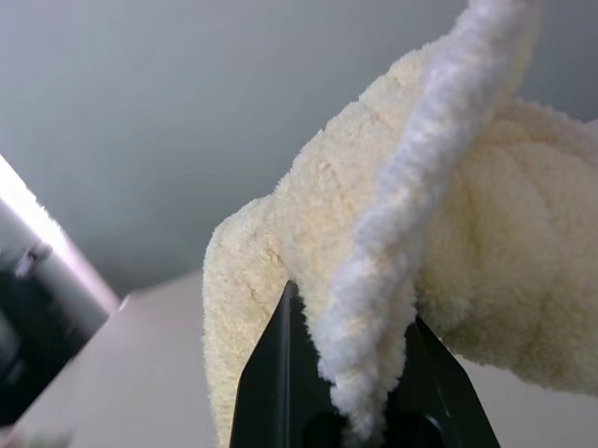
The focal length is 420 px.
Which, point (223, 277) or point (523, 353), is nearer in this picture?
point (523, 353)

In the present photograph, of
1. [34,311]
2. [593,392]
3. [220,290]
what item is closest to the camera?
[593,392]

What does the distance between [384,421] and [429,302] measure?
0.023 metres

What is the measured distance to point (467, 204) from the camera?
79mm

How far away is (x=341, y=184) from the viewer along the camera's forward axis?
74 mm

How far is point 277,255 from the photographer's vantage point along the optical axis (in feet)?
0.332

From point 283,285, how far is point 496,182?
0.162 feet

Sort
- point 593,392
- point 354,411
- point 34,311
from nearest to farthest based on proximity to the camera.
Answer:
point 354,411
point 593,392
point 34,311

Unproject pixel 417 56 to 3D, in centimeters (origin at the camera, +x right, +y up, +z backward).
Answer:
(2.3, 3.3, -8.4)

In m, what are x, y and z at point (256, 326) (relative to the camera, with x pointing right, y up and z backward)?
(-0.011, -0.025, -0.104)

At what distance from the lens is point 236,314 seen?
0.362ft

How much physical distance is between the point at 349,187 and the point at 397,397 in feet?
0.111

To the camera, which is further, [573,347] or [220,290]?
[220,290]

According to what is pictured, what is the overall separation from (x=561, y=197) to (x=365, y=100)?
42mm

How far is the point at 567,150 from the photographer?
0.288 ft

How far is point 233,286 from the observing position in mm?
114

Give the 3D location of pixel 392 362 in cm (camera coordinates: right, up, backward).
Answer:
(1.4, -2.0, -6.2)

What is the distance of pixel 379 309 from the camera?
0.200ft

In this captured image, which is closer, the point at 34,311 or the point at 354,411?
the point at 354,411

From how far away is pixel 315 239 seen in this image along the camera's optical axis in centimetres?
7.3

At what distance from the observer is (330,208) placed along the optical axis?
7.3cm

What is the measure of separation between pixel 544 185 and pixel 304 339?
55mm
